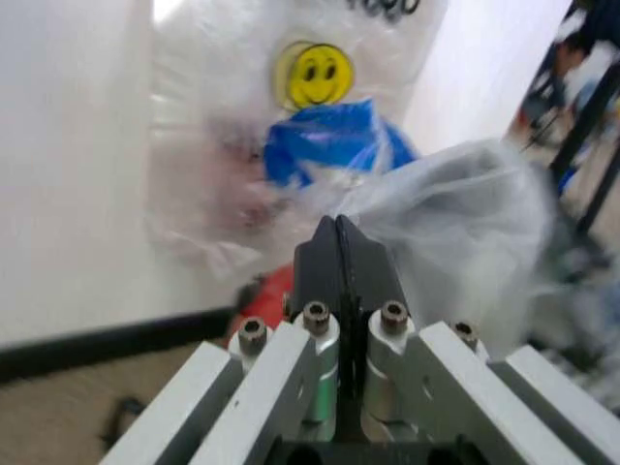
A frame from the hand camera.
Which of the spot at pixel (510, 94) and the spot at pixel (88, 217) is at the greater distance from the camera? Use a full sentence.
Of the two, the spot at pixel (510, 94) and the spot at pixel (88, 217), the farther is the spot at pixel (510, 94).
The spot at pixel (179, 237) vs the spot at pixel (144, 266), which is nearer the lens? Use a full sentence.
Of the spot at pixel (179, 237) and the spot at pixel (144, 266), the lower depth value goes to the spot at pixel (179, 237).
Please report the distance between the lens and the spot at pixel (268, 225). Use a full sentence.
Looking through the camera, the spot at pixel (268, 225) is about 39.7 centimetres away.
Which of the two, the spot at pixel (414, 130) or the spot at pixel (202, 244), is further from the camera? Use a full sentence.
Of the spot at pixel (414, 130) and the spot at pixel (202, 244), the one sitting further away is the spot at pixel (414, 130).
If you measured straight from the spot at pixel (179, 237) to the spot at pixel (414, 130) with a ruler, what would you get? Use a full sentence.
The straight-line distance between the spot at pixel (179, 237) and the spot at pixel (414, 130) is 39.0 centimetres.
How far is the spot at pixel (144, 266) to the spot at pixel (202, 244)? Use a full sentence.
As the crow flies, the spot at pixel (144, 266) to the spot at pixel (202, 244) is 11.8 centimetres.
